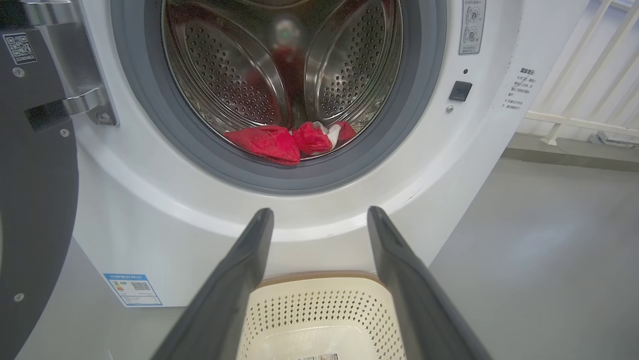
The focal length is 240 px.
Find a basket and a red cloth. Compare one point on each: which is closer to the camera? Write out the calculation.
Basket: at (316, 319), depth ≈ 49.5 cm
Red cloth: at (311, 140), depth ≈ 37.0 cm
Compare the depths: 37.0 < 49.5
Closer: red cloth
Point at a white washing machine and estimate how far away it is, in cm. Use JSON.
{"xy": [453, 58], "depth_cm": 25.0}
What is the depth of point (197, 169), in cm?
30.9
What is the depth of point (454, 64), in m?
0.253
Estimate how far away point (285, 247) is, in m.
0.409
